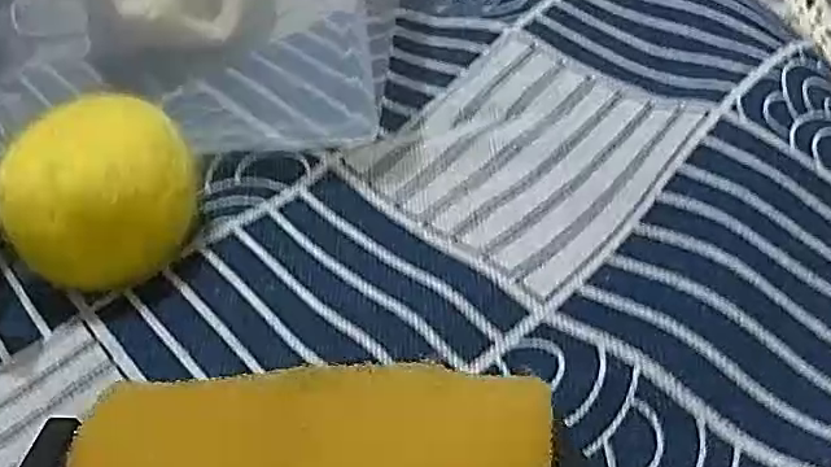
Suppose the yellow ball gets bumped leftward in the photo. Does that move it toward the centre?
(A) yes
(B) no
Answer: B
Would rotating the camera to the right push the yellow ball further from the centre of view?
(A) yes
(B) no
Answer: A
